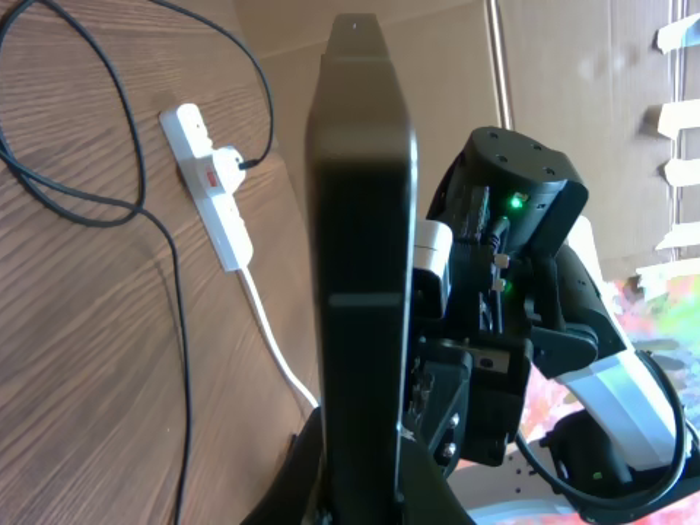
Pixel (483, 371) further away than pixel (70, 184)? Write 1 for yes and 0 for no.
0
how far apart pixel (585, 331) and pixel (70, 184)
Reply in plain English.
About 39.8 centimetres, straight-line.
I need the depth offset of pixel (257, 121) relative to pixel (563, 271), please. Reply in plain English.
Around 54.8 centimetres, I think.
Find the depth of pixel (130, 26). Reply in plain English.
About 51.6 centimetres.
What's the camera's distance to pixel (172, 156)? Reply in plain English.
Maybe 54.8 centimetres.
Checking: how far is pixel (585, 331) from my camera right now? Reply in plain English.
Depth: 28.8 centimetres.
